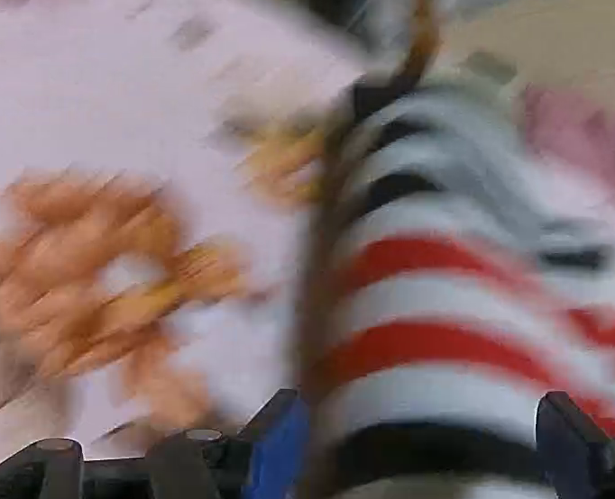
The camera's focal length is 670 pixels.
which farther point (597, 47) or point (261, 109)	point (597, 47)
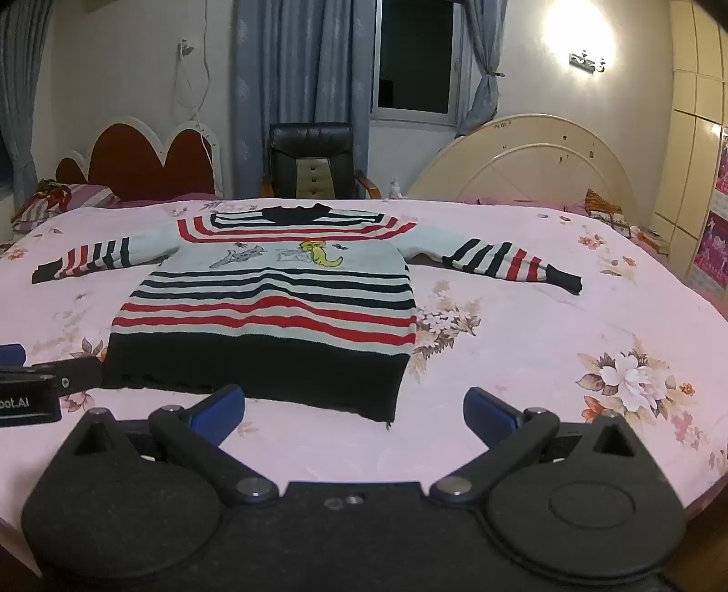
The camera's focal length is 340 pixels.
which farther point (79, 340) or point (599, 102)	point (599, 102)
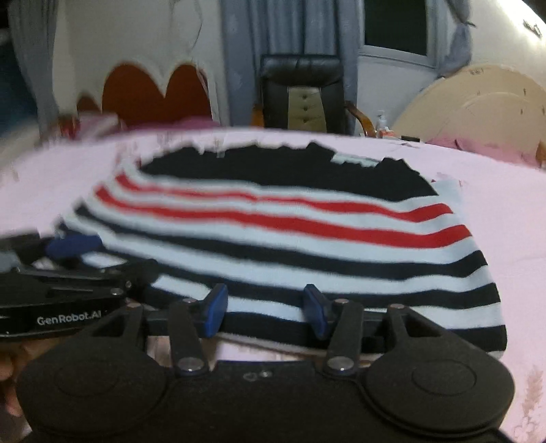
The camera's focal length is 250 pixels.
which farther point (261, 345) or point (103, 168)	point (103, 168)
